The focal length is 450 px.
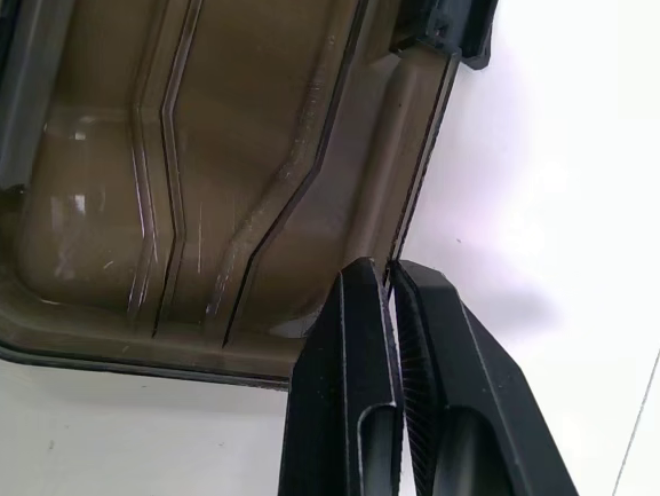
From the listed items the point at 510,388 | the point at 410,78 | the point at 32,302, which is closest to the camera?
the point at 510,388

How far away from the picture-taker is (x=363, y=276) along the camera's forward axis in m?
0.087

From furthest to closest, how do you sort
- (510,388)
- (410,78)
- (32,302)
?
(410,78)
(32,302)
(510,388)

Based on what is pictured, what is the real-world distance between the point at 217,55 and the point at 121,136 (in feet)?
0.087

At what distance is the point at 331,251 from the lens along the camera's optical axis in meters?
0.110

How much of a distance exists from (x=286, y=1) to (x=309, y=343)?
0.077 m

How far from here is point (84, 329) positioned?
88 millimetres

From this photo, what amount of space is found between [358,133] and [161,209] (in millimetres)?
49

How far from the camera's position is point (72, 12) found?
0.275 ft

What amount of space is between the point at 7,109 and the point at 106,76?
19 mm

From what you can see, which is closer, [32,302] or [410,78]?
[32,302]

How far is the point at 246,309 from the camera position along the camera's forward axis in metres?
0.102

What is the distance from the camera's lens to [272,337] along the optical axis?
10.6cm

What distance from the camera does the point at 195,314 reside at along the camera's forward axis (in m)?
0.099

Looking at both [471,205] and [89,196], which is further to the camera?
[471,205]

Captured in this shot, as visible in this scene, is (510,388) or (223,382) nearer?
(510,388)

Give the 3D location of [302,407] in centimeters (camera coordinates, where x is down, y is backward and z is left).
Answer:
(2.2, -6.1, 0.4)

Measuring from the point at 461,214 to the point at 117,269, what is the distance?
3.63 inches

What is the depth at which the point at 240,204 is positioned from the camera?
100 millimetres

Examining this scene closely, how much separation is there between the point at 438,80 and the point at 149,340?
0.092 m

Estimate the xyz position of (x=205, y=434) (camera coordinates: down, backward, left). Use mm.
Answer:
(43, -102, 29)

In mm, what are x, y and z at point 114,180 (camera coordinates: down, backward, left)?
(-14, -91, 44)

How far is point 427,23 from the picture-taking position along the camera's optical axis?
10.0 centimetres
